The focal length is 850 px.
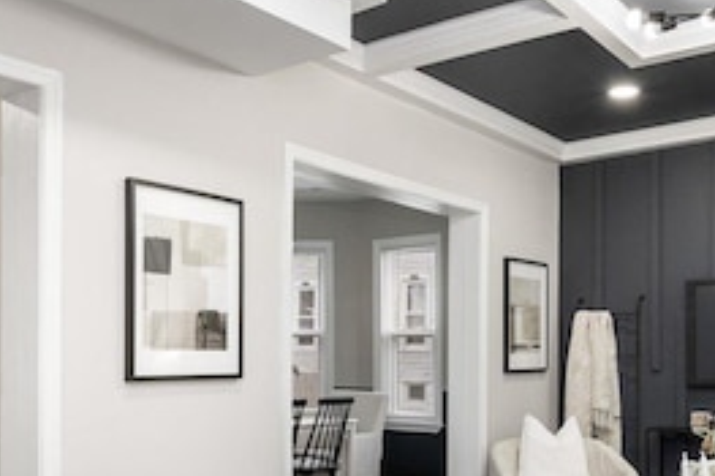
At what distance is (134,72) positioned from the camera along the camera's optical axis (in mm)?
3546

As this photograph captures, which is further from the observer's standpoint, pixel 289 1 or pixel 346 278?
pixel 346 278

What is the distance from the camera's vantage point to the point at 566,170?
6.23 meters

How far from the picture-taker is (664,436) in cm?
544

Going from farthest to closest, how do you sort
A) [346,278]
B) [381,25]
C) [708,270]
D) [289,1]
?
[346,278] → [708,270] → [381,25] → [289,1]

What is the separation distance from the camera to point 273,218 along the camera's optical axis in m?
4.00

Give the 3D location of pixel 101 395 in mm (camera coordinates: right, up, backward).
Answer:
(-940, -602, -3254)

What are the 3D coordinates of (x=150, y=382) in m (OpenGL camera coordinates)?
(-0.80, -0.58, -3.41)

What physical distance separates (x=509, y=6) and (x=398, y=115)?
1176mm

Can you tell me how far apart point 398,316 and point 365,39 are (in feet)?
13.6

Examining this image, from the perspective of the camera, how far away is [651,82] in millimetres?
4701

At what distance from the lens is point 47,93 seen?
3.26 metres

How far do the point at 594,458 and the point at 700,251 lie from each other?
5.27 feet

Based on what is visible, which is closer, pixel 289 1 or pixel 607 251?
pixel 289 1

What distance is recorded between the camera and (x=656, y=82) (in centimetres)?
470

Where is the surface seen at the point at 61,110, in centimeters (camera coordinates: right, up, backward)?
(-104, 43, -329)

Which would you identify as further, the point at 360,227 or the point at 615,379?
the point at 360,227

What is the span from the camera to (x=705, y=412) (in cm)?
521

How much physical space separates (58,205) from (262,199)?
3.24ft

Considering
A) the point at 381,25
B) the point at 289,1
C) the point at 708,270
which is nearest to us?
the point at 289,1

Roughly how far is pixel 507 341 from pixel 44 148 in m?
3.20

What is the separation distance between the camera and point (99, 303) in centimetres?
330

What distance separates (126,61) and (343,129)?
1.24 metres
